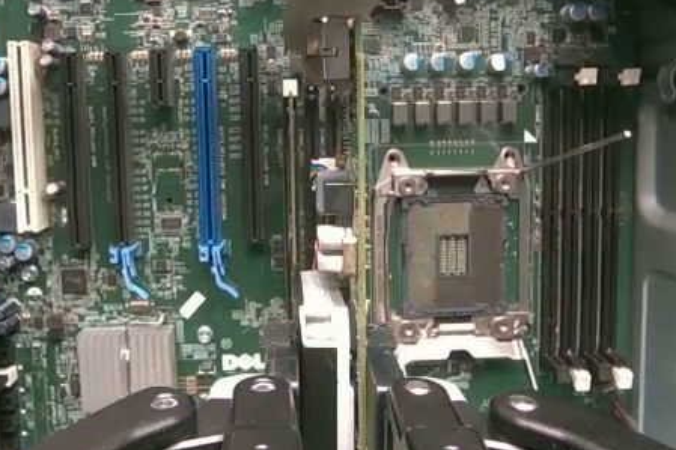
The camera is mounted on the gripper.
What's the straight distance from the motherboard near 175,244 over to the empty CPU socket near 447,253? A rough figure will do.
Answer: 13 centimetres
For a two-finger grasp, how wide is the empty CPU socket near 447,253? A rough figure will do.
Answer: 5 centimetres
